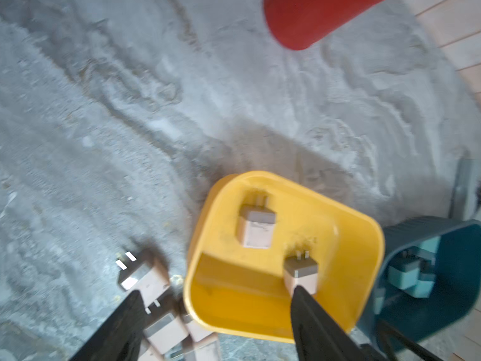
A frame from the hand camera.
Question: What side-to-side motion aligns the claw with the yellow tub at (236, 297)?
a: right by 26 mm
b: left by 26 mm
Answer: a

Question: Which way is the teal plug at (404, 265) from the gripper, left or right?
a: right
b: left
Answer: a

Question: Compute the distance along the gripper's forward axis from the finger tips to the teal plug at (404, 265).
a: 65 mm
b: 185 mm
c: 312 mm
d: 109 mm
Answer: b

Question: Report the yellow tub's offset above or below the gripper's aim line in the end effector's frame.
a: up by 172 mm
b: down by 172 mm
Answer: b

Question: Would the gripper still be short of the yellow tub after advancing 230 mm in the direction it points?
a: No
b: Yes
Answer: a

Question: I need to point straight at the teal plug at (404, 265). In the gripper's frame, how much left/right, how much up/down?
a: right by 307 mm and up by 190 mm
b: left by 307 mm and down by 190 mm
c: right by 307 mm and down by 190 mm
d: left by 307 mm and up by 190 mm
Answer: c

